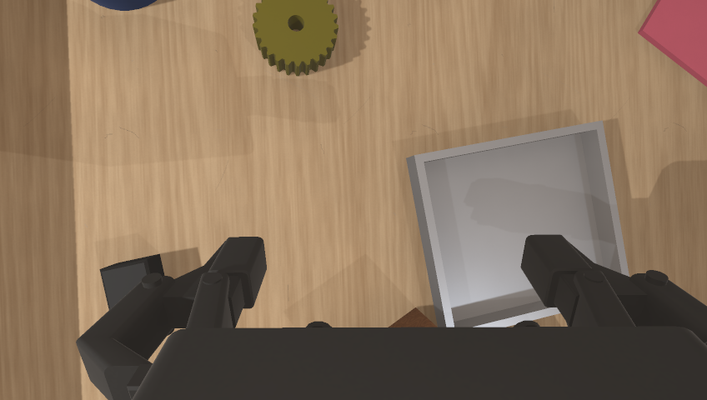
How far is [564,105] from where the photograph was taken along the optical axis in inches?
9.86

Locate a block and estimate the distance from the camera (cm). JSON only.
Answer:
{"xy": [127, 276], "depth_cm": 19.7}

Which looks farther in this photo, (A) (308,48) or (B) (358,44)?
(B) (358,44)

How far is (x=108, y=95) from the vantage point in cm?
21.5

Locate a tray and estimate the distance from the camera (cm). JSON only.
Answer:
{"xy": [508, 211], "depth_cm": 24.3}

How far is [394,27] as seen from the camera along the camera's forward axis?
23.6cm

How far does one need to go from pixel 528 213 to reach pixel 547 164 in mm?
31

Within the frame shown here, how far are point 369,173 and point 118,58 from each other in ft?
0.473

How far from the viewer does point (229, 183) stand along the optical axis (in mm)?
224

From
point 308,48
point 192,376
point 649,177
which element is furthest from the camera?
point 649,177

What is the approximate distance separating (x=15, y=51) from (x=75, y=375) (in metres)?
0.167

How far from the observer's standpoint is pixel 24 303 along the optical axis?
0.690ft

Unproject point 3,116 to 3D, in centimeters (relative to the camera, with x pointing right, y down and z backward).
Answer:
(-17.5, -4.2, -20.9)

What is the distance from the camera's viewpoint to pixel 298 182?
0.229m

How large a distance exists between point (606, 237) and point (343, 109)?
170 millimetres

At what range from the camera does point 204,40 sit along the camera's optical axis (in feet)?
0.728

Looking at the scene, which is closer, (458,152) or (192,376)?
(192,376)

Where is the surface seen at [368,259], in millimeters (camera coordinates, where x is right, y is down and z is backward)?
(8, 34, -234)

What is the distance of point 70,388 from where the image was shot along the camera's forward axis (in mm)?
214

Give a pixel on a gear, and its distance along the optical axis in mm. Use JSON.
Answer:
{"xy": [292, 42], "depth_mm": 210}
